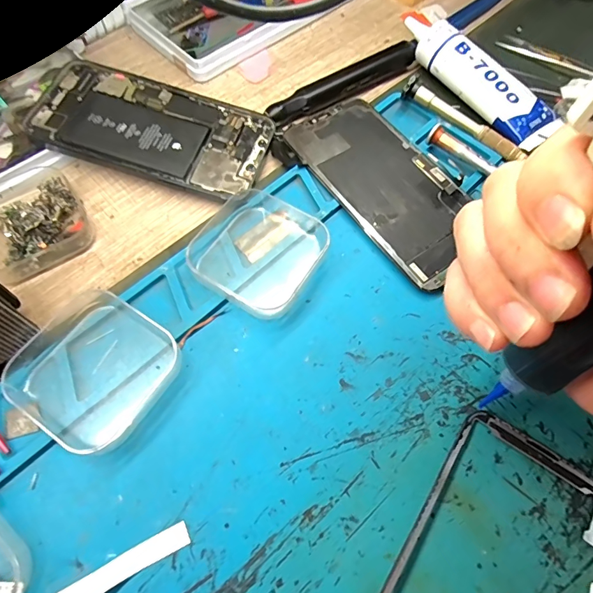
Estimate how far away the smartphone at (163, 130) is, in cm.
25.6
